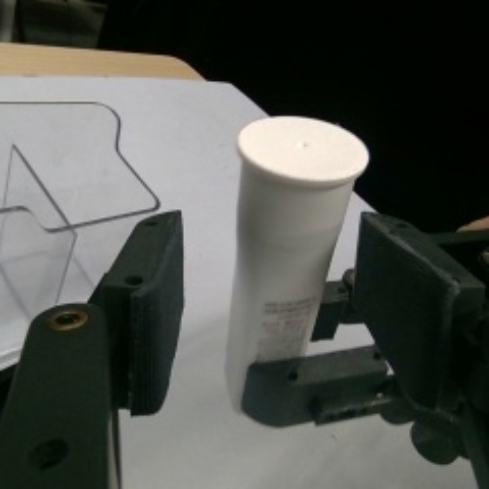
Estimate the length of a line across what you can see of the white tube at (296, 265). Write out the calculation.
Real size ~ 6.4 cm
Opposite edges: (291, 358), (305, 118)
Apparent size = sqrt((305 - 291)**2 + (358 - 118)**2) = 240 px
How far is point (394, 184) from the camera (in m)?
0.904
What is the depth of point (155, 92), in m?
0.467
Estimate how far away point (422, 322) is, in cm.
7.9
